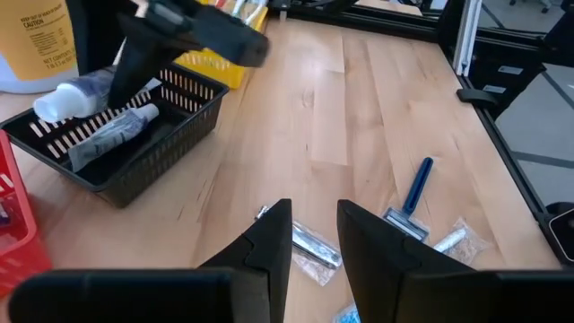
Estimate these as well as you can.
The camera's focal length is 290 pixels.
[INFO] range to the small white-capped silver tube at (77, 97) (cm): 17.0
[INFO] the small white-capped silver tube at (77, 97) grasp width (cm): 2.3
